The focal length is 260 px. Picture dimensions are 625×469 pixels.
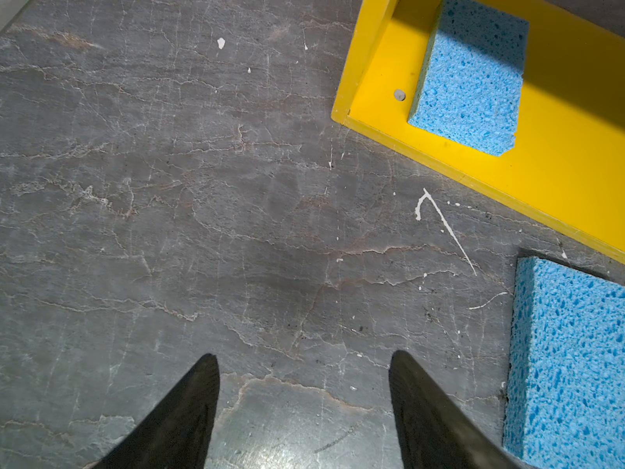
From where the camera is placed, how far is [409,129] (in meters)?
0.201

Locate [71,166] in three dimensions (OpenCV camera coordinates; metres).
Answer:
(-0.171, -0.045, 0.179)

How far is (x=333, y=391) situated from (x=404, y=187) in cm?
14.4

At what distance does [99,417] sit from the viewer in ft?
0.504

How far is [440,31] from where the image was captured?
0.676 feet

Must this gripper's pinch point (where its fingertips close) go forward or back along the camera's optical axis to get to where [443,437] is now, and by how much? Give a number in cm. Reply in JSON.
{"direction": "back", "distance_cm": 3.1}

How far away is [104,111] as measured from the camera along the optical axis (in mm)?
189

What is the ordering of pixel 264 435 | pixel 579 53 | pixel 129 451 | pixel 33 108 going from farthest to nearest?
pixel 579 53
pixel 33 108
pixel 264 435
pixel 129 451

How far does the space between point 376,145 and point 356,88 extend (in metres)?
0.051

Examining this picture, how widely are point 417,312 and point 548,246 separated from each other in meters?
0.119

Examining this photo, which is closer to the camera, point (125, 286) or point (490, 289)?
point (125, 286)

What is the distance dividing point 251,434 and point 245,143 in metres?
0.181

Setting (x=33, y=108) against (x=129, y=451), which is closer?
(x=129, y=451)

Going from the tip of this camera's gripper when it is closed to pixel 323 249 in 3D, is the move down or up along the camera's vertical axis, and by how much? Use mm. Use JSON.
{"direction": "up", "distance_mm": 37}

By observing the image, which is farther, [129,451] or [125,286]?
[125,286]

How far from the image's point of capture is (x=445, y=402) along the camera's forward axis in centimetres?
7.2

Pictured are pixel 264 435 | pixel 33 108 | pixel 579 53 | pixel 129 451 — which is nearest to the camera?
pixel 129 451

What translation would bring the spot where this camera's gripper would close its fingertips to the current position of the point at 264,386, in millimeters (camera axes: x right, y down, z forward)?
(-27, 41, 71)

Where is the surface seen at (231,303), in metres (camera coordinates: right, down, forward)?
(-0.053, 0.042, 0.174)

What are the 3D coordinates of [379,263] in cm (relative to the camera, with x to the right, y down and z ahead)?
(4.8, 1.9, 19.1)

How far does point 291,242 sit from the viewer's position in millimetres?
186

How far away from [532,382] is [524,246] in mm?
88

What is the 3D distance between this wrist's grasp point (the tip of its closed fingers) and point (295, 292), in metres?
0.085

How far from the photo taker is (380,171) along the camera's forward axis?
205 millimetres

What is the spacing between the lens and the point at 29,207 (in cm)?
17.1

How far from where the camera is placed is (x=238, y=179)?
0.191 m

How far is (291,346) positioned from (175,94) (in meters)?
0.195
